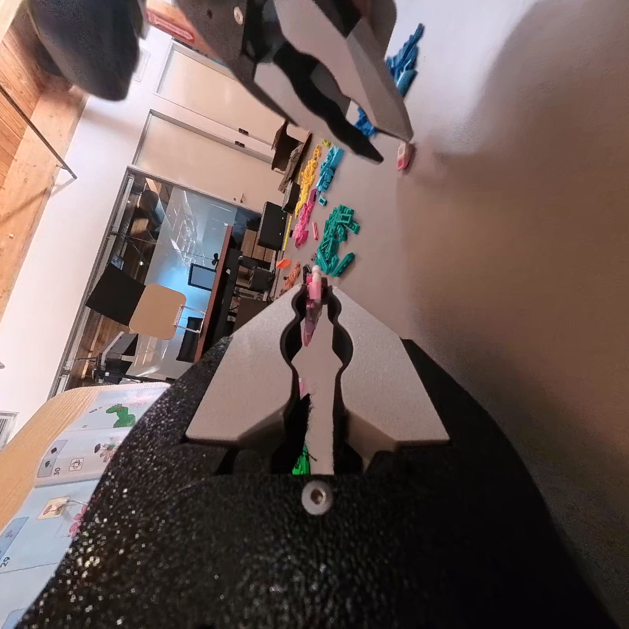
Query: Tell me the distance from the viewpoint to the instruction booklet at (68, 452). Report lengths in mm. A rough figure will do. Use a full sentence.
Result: The instruction booklet at (68, 452) lies at roughly 410 millimetres from the camera.
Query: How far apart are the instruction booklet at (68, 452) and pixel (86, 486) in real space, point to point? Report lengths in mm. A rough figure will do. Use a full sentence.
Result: The 3D distance between the instruction booklet at (68, 452) and pixel (86, 486) comes to 66 millimetres.
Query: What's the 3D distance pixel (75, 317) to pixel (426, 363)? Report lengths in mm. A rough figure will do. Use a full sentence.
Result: The 3D distance between pixel (75, 317) and pixel (426, 363) comes to 4301 millimetres.
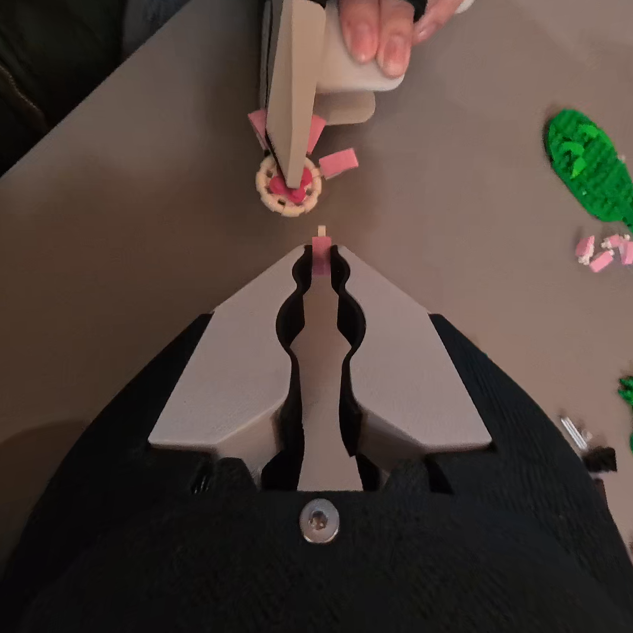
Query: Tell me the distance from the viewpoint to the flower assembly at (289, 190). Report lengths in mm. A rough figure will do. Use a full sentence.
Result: The flower assembly at (289, 190) lies at roughly 142 millimetres from the camera.
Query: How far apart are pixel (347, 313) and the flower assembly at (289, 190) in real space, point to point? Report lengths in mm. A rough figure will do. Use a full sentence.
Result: The 3D distance between pixel (347, 313) and the flower assembly at (289, 190) comes to 68 millimetres.
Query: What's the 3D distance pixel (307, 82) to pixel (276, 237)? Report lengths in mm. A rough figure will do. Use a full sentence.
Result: The 3D distance between pixel (307, 82) and pixel (276, 237) comes to 78 millimetres.
